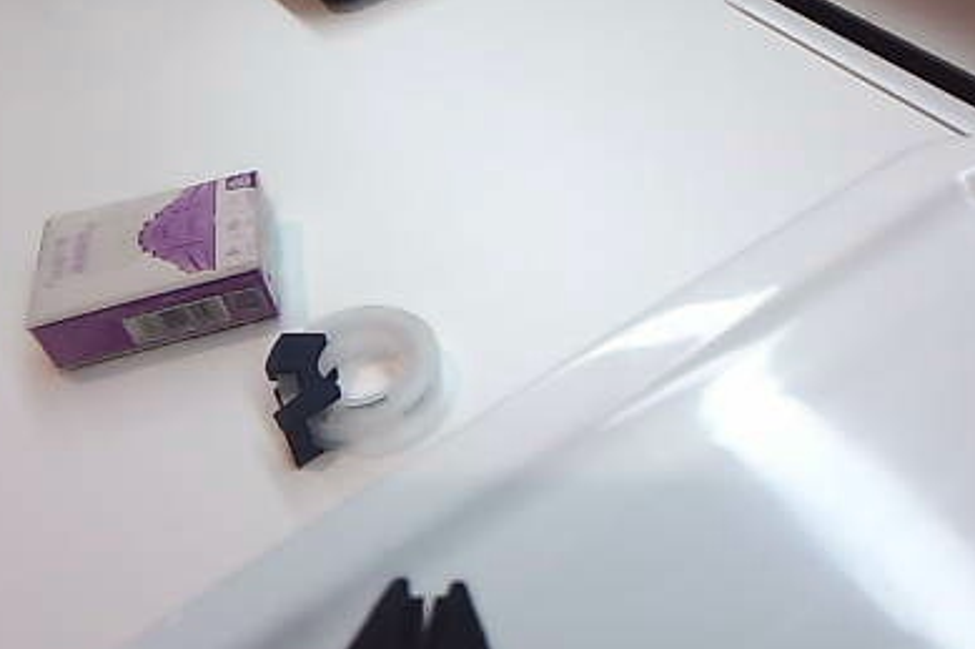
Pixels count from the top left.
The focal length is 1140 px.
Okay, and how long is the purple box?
Around 7.7 cm
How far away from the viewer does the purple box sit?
Around 36.4 cm
